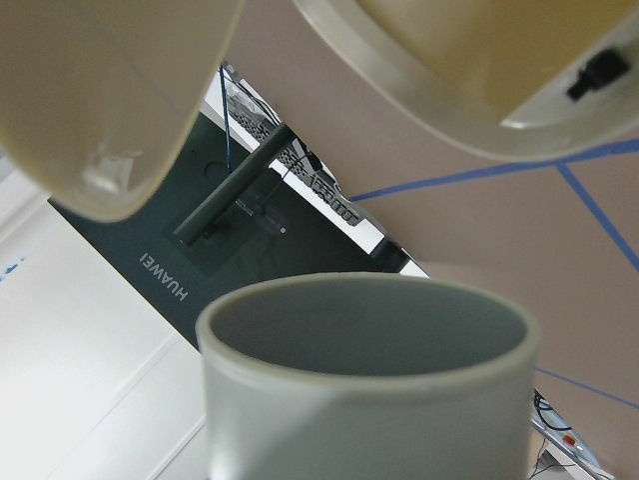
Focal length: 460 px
1. Quick one: how much further out is point column 27, row 339 than point column 492, row 413? Measure in meters.
2.21m.
2. Quick one: how much further out is point column 150, row 402 than point column 574, row 388? Measure in meters.
1.77m.
3. Depth to point column 132, row 316, please. Measure in meters.
2.44m.
